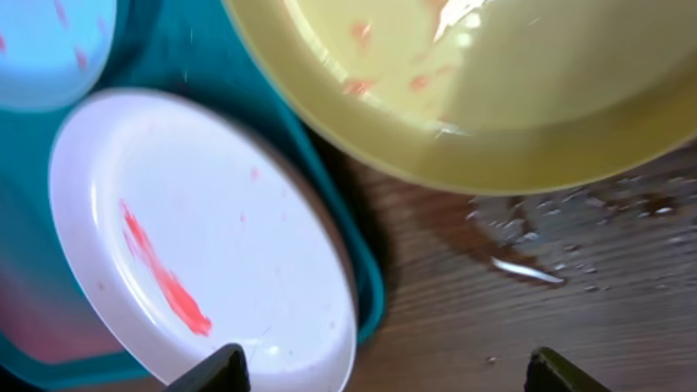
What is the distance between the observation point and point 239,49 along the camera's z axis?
0.198 meters

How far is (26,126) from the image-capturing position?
0.279 meters

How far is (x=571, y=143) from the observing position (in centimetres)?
15.5

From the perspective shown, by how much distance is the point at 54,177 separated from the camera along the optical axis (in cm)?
25.5

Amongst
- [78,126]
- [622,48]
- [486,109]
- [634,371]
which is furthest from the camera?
[78,126]

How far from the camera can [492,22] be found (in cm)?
15.0

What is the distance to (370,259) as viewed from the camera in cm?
21.0

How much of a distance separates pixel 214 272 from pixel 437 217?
0.441ft

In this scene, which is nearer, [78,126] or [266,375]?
[78,126]

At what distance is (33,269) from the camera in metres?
0.356

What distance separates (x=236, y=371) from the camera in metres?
0.091

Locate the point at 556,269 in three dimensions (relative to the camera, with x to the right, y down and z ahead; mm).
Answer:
(85, 30, 184)

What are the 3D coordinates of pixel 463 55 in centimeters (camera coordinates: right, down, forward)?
(4.0, -4.8, 15.8)

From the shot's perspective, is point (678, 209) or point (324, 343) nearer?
point (678, 209)

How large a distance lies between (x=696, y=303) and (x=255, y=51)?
0.620 feet

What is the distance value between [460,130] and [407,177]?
0.085ft

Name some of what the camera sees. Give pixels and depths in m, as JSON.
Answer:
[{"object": "yellow-green plate", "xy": [534, 44], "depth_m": 0.148}]

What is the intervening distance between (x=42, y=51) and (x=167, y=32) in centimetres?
7.0
